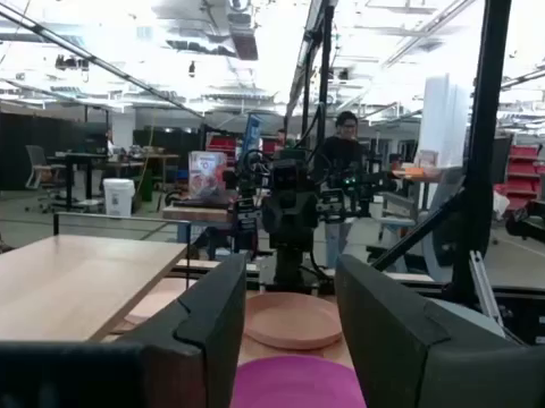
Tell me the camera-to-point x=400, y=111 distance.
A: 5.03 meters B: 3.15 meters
A
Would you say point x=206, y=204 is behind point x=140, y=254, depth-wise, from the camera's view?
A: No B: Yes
B
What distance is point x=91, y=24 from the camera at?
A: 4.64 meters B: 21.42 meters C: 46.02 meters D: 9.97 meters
A
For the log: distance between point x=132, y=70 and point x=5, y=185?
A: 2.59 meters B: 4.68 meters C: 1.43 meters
A
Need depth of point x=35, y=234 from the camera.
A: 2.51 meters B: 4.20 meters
B
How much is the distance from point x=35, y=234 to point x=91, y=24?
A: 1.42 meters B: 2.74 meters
B
